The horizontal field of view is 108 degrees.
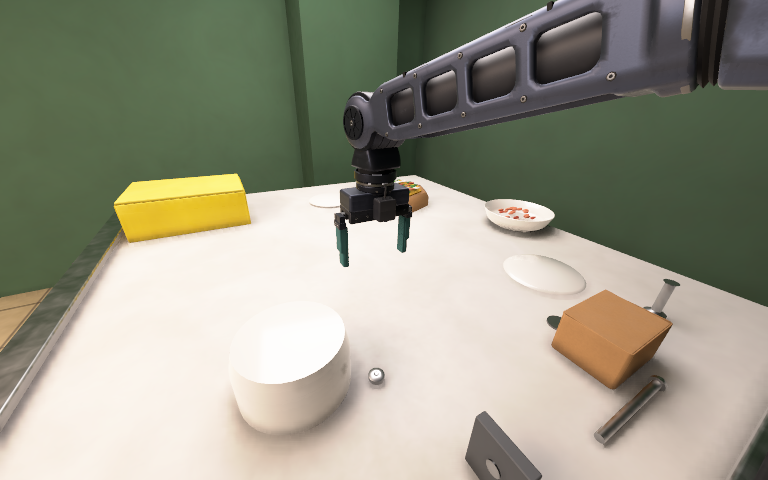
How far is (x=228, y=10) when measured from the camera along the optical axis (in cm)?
219.2

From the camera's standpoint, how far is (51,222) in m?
2.176

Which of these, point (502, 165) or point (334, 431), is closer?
point (334, 431)

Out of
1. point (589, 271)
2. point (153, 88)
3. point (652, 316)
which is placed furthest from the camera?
point (153, 88)

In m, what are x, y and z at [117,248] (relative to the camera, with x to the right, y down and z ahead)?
(-1.176, 0.038, 1.247)

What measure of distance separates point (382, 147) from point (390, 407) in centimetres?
54.9

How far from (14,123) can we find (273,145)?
1.644 meters

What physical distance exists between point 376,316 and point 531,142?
202.3 centimetres

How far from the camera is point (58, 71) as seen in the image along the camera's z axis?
1902mm

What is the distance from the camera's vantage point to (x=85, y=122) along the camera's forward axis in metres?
2.056

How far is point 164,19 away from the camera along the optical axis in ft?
6.712

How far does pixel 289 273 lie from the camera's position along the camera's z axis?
3.607ft

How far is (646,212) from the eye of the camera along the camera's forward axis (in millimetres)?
1672

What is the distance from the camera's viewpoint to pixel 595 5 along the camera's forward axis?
0.188 m

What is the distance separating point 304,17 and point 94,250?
2.030 m

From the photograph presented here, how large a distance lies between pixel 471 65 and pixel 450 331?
0.731m

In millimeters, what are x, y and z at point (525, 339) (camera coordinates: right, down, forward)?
(409, 288, 818)

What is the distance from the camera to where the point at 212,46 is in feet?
7.312

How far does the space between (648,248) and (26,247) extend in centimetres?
435.0

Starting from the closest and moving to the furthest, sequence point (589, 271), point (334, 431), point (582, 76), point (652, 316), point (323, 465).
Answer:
point (582, 76) < point (323, 465) < point (334, 431) < point (652, 316) < point (589, 271)

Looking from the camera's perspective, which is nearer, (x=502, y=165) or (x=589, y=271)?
(x=589, y=271)

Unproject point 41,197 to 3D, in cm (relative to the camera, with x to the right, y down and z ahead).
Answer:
(-254.1, -31.5, 209.7)

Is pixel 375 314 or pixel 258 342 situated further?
pixel 375 314
